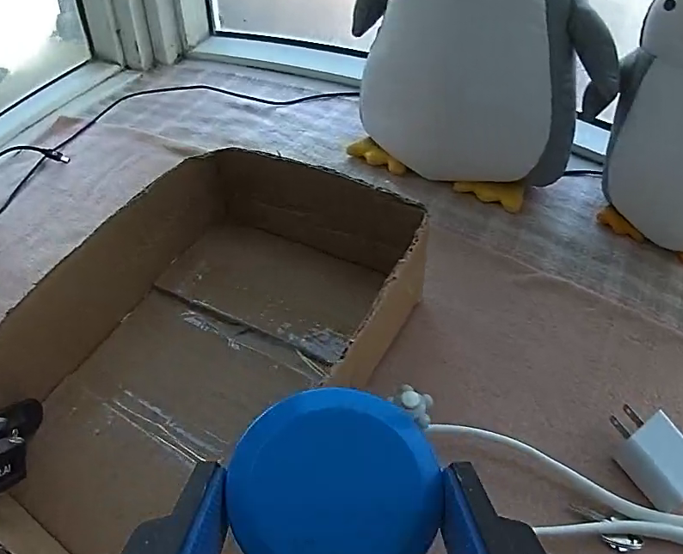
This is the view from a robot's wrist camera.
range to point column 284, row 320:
314 mm
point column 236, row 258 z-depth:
353 mm
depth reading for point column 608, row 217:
388 mm
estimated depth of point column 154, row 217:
330 mm
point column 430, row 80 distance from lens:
371 mm
